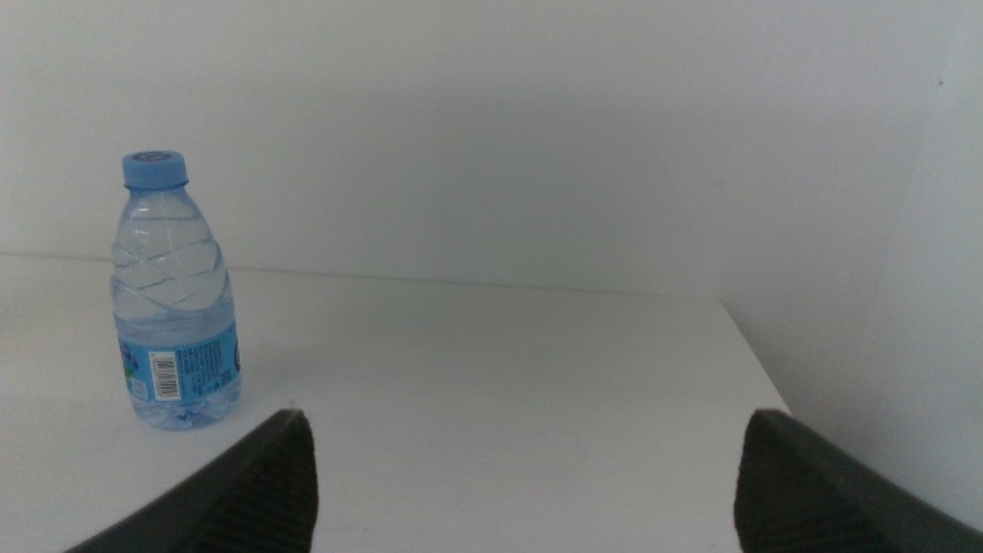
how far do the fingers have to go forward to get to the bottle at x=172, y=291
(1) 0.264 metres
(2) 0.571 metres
1
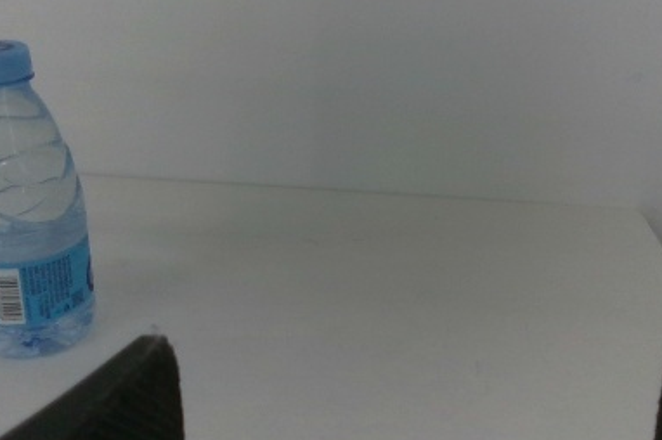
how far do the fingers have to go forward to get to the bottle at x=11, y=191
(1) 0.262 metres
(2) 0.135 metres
1
